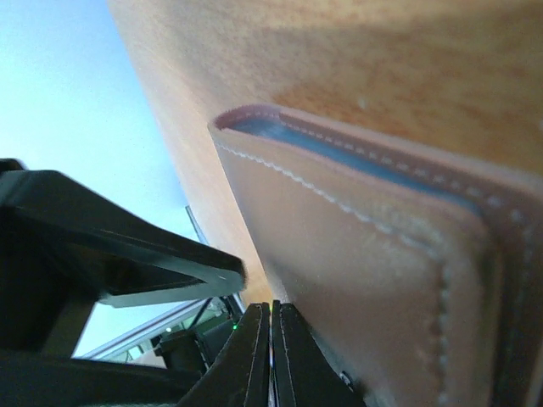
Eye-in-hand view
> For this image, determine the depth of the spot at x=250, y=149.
7.0 cm
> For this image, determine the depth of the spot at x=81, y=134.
55.8 cm
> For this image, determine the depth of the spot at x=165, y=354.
45.7 cm
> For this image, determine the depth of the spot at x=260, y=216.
8.4 cm
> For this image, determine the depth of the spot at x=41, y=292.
12.3 cm
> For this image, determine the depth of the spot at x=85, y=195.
11.4 cm
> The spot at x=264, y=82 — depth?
8.4 cm
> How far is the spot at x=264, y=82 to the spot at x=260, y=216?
3.4 cm
